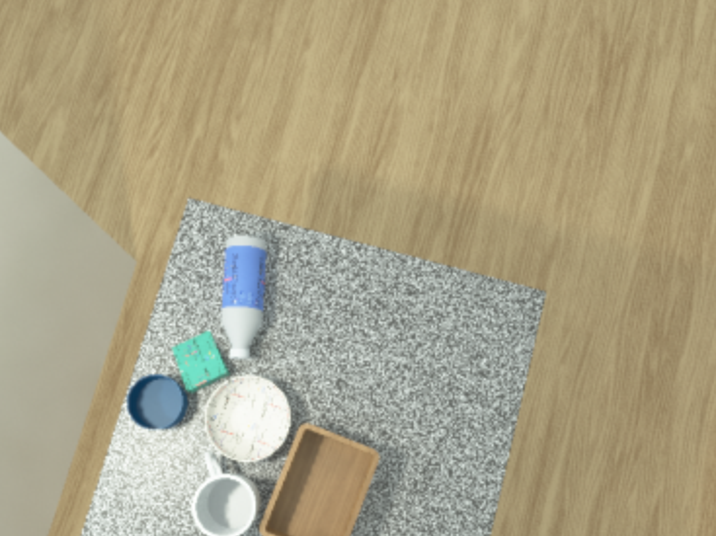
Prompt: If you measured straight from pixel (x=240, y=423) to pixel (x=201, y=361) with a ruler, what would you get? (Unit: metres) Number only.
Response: 0.12

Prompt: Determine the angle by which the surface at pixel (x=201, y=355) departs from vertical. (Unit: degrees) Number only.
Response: 65

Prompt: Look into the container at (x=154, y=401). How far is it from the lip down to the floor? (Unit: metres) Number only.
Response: 0.05

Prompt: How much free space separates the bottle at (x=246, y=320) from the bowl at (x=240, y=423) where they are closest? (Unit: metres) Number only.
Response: 0.03

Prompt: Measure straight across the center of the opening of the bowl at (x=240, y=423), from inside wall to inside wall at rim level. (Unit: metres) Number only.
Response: 0.13

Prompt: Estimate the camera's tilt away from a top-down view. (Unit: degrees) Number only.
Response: 15

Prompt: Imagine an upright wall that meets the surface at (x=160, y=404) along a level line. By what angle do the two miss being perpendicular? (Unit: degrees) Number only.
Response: 0

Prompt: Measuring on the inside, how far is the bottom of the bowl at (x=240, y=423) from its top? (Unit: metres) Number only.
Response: 0.04

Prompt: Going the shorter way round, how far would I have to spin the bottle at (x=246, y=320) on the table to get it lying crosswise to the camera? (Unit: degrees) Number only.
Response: 88

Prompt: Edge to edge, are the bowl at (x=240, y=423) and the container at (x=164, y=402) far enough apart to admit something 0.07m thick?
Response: no

